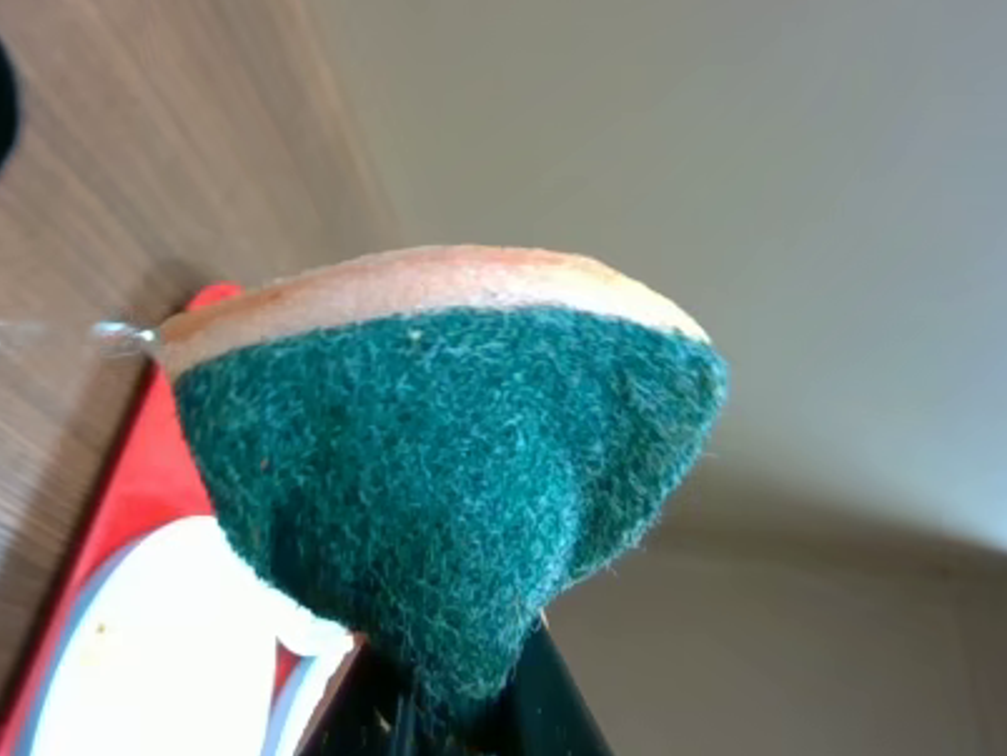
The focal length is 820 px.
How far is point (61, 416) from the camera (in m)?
0.323
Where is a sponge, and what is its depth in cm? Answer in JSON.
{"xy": [452, 401], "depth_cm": 7.5}
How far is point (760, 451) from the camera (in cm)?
91.3
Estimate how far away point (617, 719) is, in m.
1.122
